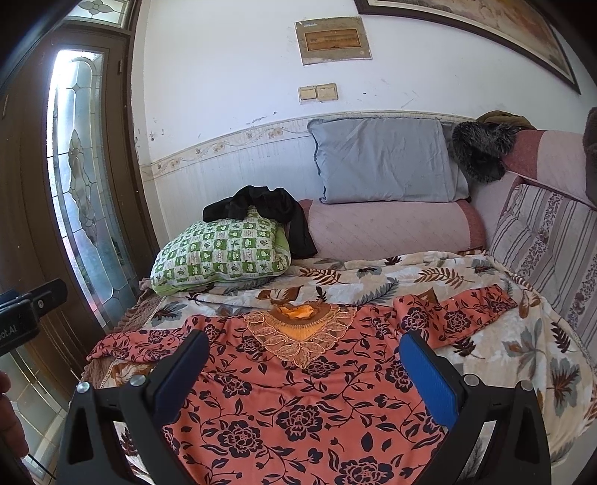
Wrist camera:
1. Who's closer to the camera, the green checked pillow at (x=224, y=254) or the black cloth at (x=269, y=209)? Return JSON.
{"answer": "green checked pillow"}
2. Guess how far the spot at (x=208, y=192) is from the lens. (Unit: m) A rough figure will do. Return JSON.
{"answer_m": 1.10}
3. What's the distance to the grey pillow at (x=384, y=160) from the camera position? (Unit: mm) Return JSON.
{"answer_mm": 798}
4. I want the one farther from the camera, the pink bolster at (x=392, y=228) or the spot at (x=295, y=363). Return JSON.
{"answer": "pink bolster at (x=392, y=228)"}
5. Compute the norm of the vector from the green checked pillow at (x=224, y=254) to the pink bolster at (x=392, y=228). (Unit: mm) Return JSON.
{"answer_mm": 578}
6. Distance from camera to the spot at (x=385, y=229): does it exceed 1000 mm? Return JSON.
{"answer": false}
